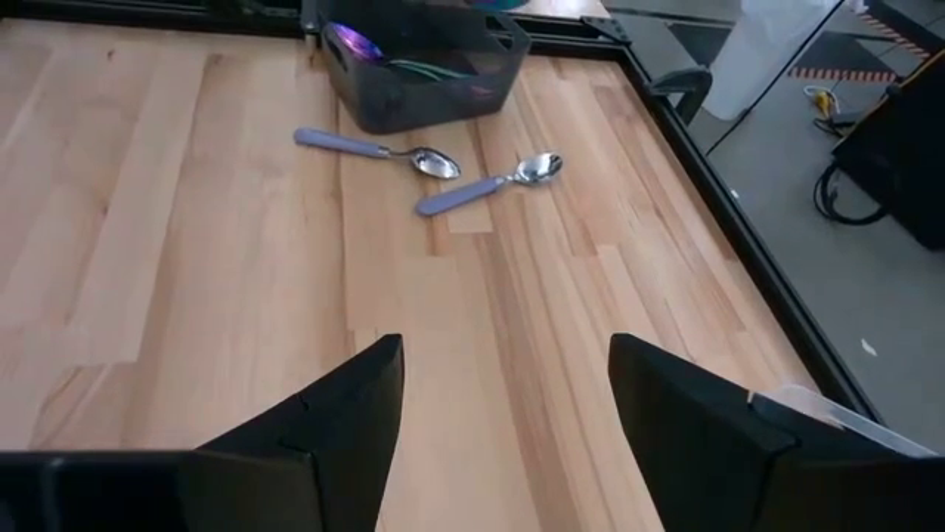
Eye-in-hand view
> Under 200 millimetres from my fingertips to the silver spoon near <539, 167>? (Y/N)
N
> Under 200 millimetres from my fingertips to the lilac handle near <458, 197>? (Y/N)
N
